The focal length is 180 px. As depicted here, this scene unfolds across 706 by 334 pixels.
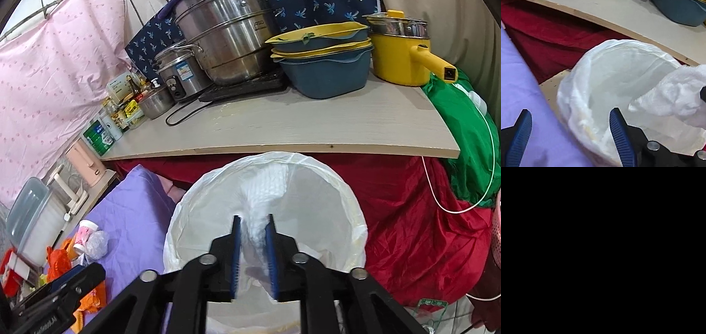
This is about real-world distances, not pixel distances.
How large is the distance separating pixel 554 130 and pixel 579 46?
303 mm

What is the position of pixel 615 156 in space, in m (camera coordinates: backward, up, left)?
(-0.209, -0.091, -0.018)

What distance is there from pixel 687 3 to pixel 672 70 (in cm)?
20.2

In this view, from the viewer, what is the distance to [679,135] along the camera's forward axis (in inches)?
12.88

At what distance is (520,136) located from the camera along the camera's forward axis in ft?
0.292

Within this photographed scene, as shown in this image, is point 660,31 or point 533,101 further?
point 660,31

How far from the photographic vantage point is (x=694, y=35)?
46.2 cm

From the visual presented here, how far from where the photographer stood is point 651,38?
1.222ft

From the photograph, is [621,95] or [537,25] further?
[537,25]

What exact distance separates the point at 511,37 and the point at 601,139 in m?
0.536

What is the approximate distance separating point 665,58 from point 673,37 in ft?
0.303

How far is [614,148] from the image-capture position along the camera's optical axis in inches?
8.61

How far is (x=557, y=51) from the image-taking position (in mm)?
562

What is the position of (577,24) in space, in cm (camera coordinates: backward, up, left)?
(-49.1, 16.9, 7.3)

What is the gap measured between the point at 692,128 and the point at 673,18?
0.319m

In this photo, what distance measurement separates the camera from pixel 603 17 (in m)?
0.378

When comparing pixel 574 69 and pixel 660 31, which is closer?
pixel 574 69

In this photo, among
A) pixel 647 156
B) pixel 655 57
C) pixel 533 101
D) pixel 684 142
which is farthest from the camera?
pixel 655 57

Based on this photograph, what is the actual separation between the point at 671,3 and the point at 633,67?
228mm

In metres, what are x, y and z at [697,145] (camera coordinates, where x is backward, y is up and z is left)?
(-0.247, -0.101, -0.155)

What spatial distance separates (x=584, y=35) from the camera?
0.481m

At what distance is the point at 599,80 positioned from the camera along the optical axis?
382mm

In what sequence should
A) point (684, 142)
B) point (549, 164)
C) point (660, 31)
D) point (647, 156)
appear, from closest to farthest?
1. point (647, 156)
2. point (549, 164)
3. point (684, 142)
4. point (660, 31)
